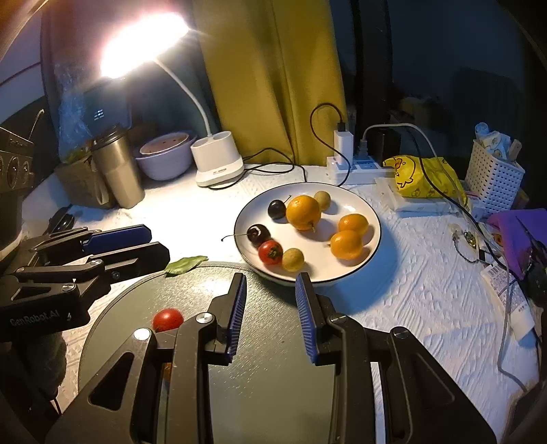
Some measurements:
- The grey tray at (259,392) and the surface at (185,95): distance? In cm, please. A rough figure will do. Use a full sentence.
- Taking depth into account, the grey tray at (259,392) and the surface at (185,95) are 47 centimeters apart.
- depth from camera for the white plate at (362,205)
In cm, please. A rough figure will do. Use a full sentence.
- Seen from the camera, the white plate at (362,205) lies at a depth of 27 centimeters.
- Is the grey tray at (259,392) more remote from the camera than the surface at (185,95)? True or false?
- false
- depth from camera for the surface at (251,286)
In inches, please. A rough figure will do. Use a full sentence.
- In this image, the depth of the surface at (251,286) is roughly 9 inches.
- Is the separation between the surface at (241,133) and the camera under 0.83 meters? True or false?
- true
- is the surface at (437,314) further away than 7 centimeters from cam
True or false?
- true
